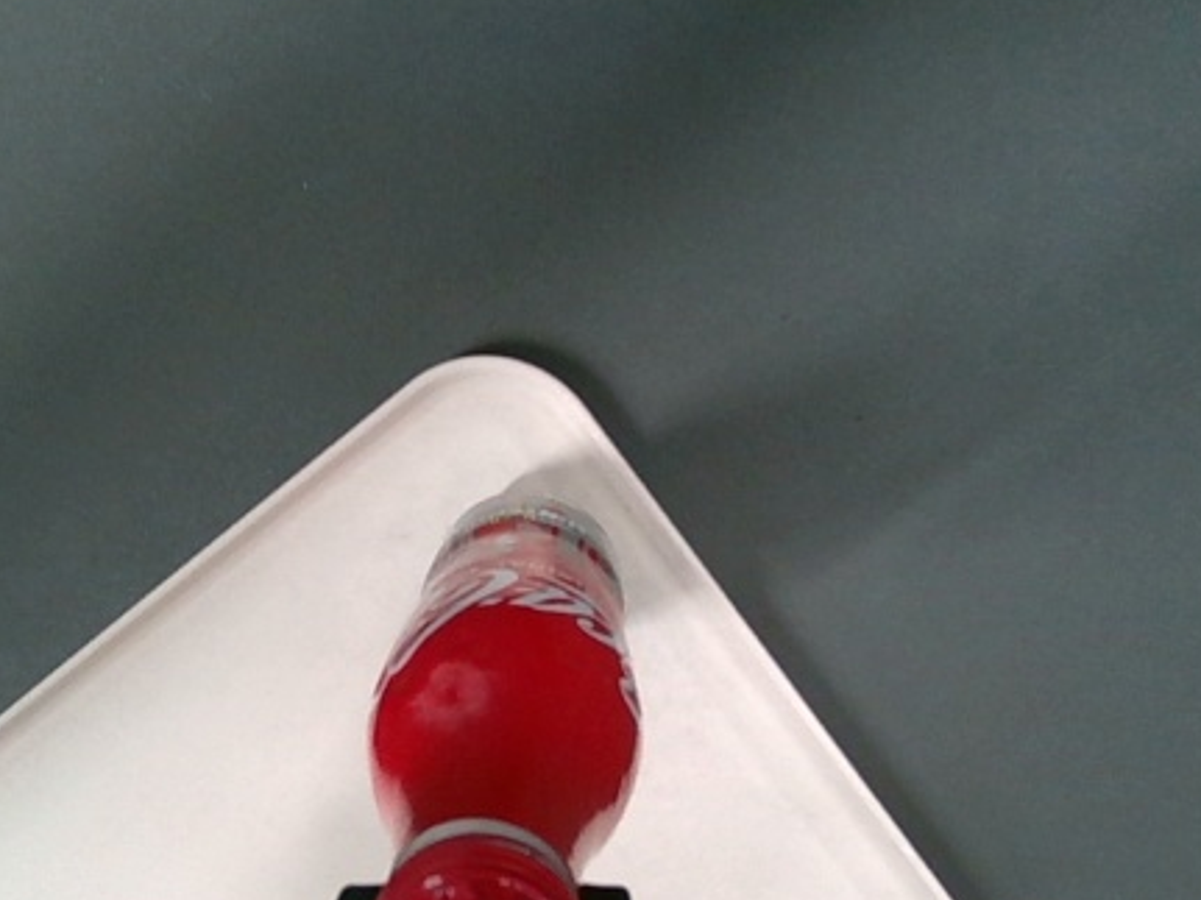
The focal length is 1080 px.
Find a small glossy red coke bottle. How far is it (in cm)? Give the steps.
Position in the image: (500, 706)
Endpoints: (377, 795), (625, 804)
Apparent span = sqrt((625 - 377)**2 + (804 - 795)**2) = 248 px
Actual span ~ 3.9 cm
Depth = focal length * actual span / apparent span = 1080 * 3.9 / 248 = 17.0 cm
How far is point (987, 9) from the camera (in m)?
0.267
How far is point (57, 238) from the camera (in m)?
0.302
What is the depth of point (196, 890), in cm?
35.0
